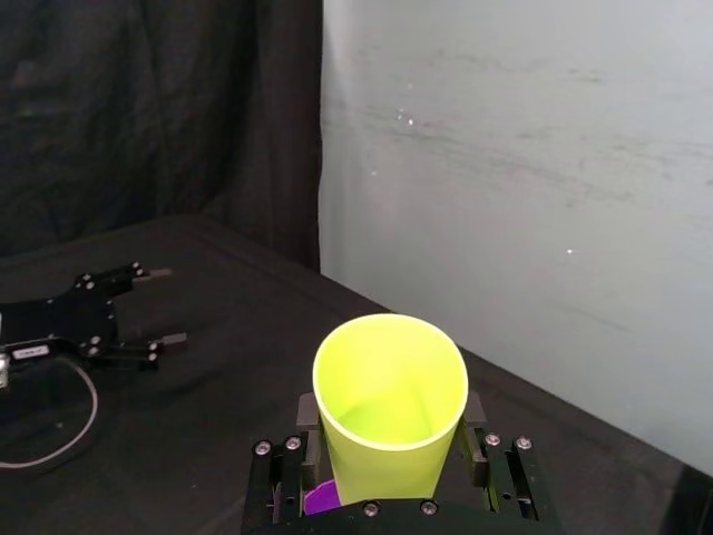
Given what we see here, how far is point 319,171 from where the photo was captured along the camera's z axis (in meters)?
0.852

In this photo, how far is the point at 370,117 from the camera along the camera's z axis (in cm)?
83.0

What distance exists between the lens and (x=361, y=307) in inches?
22.87

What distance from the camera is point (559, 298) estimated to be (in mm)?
681

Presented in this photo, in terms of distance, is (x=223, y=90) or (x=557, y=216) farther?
(x=223, y=90)

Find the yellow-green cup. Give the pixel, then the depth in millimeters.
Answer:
(389, 414), 195 millimeters

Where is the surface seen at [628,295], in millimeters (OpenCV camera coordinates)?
(373, 30, 607)

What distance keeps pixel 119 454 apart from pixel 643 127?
662 millimetres

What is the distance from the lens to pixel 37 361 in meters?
0.340

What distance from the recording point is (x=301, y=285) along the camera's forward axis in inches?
24.52

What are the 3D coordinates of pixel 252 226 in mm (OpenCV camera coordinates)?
(-227, -100, 920)

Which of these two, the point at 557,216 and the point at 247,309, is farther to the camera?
the point at 557,216

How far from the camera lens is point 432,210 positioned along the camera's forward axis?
79.9cm

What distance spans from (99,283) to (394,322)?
0.317m

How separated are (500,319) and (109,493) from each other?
0.628 metres

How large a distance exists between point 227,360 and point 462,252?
0.466 metres

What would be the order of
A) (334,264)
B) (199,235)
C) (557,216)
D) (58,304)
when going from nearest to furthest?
(58,304) → (557,216) → (199,235) → (334,264)

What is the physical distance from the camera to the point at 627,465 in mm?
373
